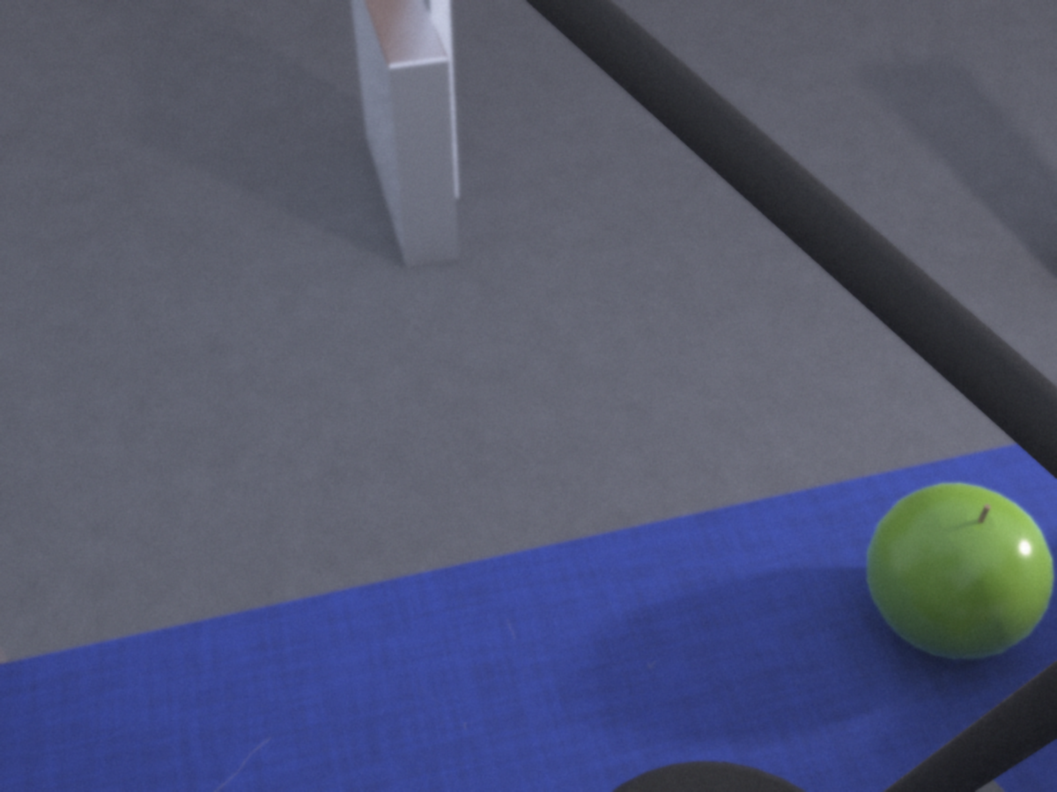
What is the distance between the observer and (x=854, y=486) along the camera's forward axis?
0.599 metres

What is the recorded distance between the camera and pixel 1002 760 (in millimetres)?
251

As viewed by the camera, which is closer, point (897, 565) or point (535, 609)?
point (897, 565)

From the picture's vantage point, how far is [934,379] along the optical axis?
1944mm

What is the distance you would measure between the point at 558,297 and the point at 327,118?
0.751 m

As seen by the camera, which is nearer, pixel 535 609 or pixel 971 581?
pixel 971 581

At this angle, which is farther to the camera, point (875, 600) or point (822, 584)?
point (822, 584)

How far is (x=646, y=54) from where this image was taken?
0.757ft

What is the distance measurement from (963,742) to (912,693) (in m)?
0.271

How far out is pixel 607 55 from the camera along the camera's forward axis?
0.770 feet

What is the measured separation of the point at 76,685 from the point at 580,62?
232.4cm

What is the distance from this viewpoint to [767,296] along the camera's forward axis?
6.848 ft

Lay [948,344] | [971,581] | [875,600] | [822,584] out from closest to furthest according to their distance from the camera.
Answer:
[948,344], [971,581], [875,600], [822,584]

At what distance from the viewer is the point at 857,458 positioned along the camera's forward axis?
182.2cm

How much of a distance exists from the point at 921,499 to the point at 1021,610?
6.1cm

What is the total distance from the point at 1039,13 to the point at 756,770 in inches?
110.88

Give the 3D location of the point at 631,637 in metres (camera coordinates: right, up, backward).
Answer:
(0.048, -0.112, -0.535)

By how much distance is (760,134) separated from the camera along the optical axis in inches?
8.79

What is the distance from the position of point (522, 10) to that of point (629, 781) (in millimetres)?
2574

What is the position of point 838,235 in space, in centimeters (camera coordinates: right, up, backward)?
(5.7, 3.0, -21.4)

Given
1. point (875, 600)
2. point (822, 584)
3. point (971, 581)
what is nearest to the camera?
point (971, 581)

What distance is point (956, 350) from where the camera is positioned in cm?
20.5

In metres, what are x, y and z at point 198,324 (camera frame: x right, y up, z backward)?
(-0.578, 0.126, -2.026)
